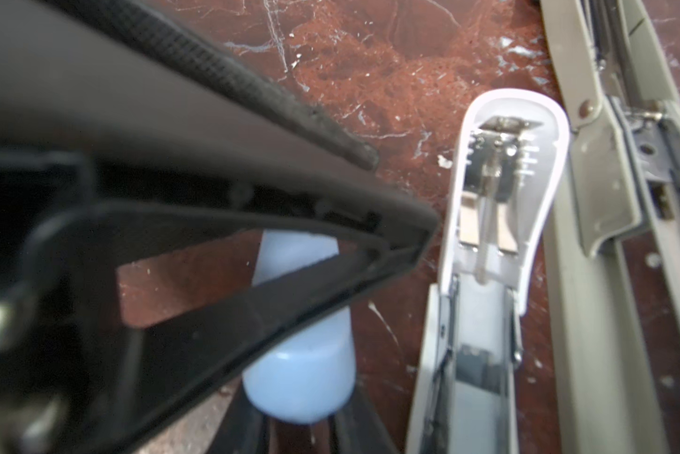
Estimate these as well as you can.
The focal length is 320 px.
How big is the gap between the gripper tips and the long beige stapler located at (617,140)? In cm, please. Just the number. 11.6
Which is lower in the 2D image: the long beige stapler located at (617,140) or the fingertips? the fingertips
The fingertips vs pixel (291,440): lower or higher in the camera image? higher
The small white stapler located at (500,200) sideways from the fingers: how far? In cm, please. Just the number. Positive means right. 6.4
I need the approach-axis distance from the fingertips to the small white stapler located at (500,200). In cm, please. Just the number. 2.2
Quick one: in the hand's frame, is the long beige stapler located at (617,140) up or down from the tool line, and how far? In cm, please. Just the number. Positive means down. -5.5
